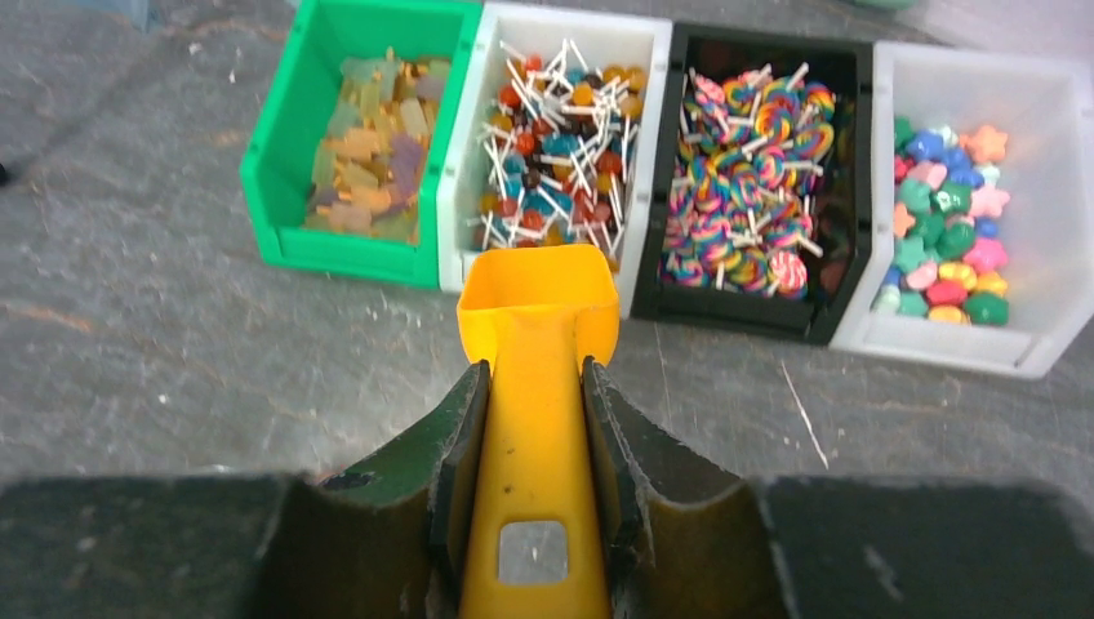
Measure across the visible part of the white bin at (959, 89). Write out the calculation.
Physical size: about 18.5 cm
Edges: (956, 366), (1003, 56)
Size in pixels = sqrt((1003 - 956)^2 + (366 - 56)^2) = 314 px
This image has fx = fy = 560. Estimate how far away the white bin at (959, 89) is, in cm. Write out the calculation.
Depth = focal length * physical size / size in pixels = 560 * 18.5 / 314 = 33.0 cm
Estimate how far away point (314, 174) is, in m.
0.38
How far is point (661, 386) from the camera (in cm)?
35.9
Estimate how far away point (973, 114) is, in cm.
36.1
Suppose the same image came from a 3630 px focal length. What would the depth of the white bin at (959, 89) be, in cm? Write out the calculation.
Depth = focal length * physical size / size in pixels = 3630 * 18.5 / 314 = 213.9 cm
